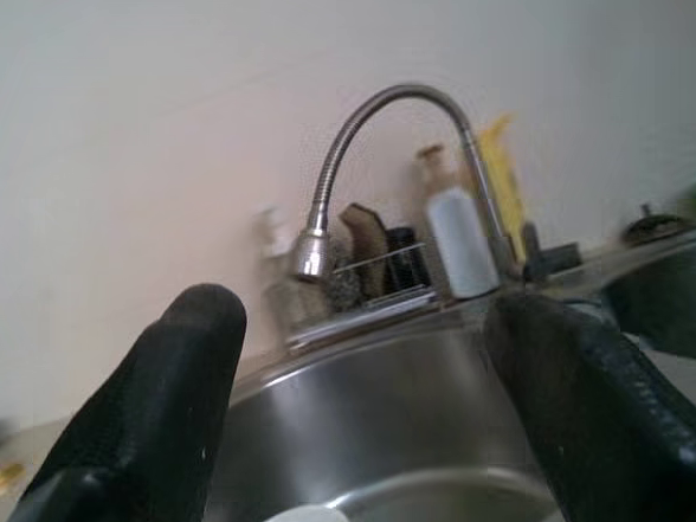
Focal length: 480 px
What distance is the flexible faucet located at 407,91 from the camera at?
47.6 cm
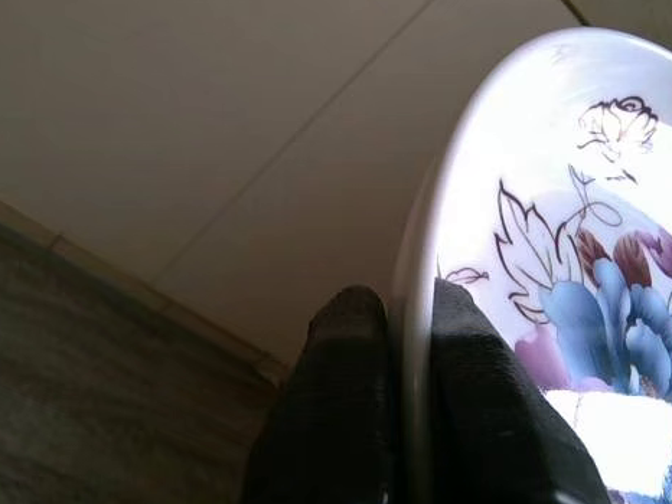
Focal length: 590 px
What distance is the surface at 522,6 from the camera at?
59.2 cm
